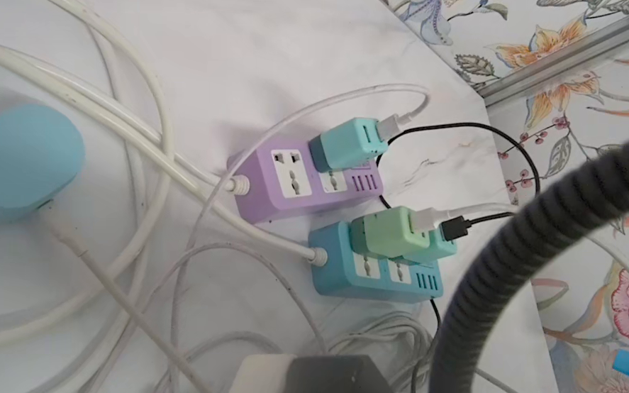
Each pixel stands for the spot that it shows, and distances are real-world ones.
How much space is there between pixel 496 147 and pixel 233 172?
29.46 inches

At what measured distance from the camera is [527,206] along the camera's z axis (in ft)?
0.299

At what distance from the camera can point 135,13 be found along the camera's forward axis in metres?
0.311

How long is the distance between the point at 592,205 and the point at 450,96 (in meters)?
0.725

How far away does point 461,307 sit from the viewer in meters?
0.100

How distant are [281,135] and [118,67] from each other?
14.8cm

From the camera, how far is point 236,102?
0.364 meters

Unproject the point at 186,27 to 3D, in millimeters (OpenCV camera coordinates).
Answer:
(-96, -117, 348)

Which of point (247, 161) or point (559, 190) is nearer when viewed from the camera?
point (559, 190)

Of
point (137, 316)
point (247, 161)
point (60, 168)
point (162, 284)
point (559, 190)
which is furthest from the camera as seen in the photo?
point (247, 161)

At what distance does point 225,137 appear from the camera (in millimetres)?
343

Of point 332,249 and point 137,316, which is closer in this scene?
point 137,316

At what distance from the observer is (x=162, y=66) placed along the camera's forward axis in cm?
31.6

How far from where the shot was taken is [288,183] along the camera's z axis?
0.336 meters

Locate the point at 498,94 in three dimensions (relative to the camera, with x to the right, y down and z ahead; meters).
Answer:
(0.345, -0.182, 0.953)

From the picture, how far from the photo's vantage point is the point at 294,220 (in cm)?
37.5

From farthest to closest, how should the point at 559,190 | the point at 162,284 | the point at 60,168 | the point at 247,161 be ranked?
the point at 247,161 → the point at 162,284 → the point at 60,168 → the point at 559,190

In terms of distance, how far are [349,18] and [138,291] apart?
429 mm

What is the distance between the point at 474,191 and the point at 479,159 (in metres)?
0.088

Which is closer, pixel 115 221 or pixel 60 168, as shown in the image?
pixel 60 168

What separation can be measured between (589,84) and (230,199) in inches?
31.04

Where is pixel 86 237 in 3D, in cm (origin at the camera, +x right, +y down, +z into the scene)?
(-11.8, 2.0, 23.6)

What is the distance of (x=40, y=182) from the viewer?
0.199 meters
